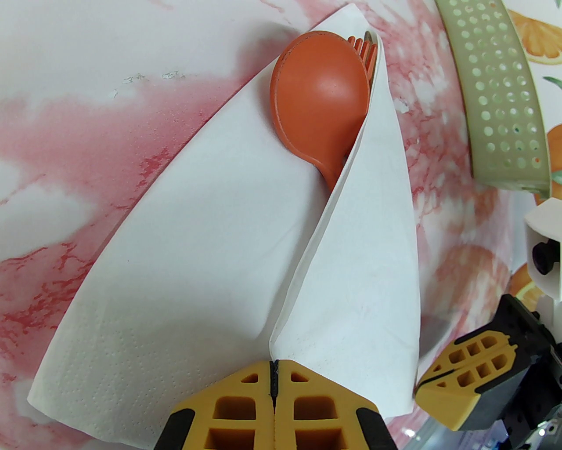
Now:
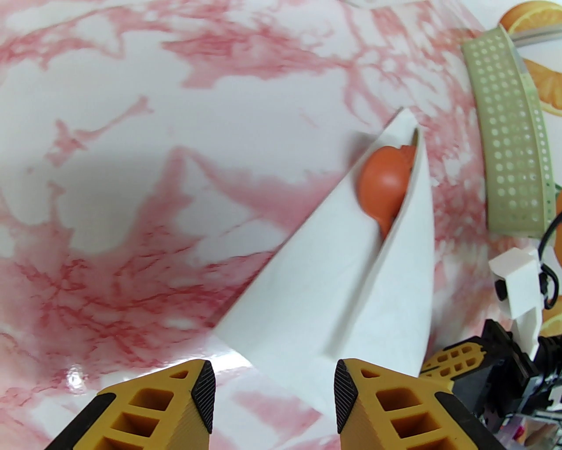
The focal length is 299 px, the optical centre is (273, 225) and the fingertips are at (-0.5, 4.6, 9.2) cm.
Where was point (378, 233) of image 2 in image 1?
[317, 185]
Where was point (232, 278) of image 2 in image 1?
[10, 299]
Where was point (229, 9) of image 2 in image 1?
out of view
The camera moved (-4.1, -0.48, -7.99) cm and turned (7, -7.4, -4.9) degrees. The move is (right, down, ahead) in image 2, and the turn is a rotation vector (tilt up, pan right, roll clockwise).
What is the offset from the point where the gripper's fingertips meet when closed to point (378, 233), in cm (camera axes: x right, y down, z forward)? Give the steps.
In image 1: (317, 185)
Lens distortion: too large to triangulate
Depth: about 17.9 cm
Right of the camera: about 6.6 cm
Down from the camera: about 0.5 cm
From the fingertips = (right, down, depth) - fingertips = (6.6, 0.5, 17.9) - (-0.5, 4.6, 9.2) = (7.1, -4.1, 8.7) cm
Is that point where the fingertips would close? no
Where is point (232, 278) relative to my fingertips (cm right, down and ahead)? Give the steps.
In image 1: (10, 299)
Lens distortion: too large to triangulate
Depth: about 13.3 cm
Right of the camera = (x - centre x) * depth / focal length = (232 - 273) * 13.3 / 299 = -1.8 cm
Down from the camera = (y - centre y) * depth / focal length = (278 - 225) * 13.3 / 299 = 2.4 cm
From the fingertips = (right, down, depth) - fingertips = (-1.8, 2.4, 13.3) - (-0.5, 4.6, 9.2) = (-1.3, -2.2, 4.1) cm
Is that point where the fingertips would close? no
